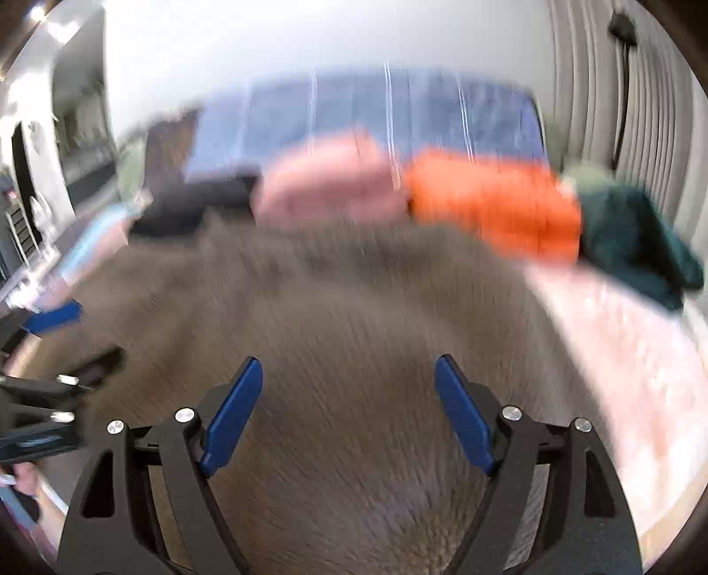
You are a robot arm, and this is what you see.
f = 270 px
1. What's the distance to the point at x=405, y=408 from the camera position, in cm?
12.0 centimetres
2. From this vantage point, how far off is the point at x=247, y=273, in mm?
221 millimetres
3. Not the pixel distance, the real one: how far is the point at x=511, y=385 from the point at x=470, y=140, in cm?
105.9 centimetres
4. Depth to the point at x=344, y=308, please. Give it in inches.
6.8 inches
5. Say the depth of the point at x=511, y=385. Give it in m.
0.121 metres
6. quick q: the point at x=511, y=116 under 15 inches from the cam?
no
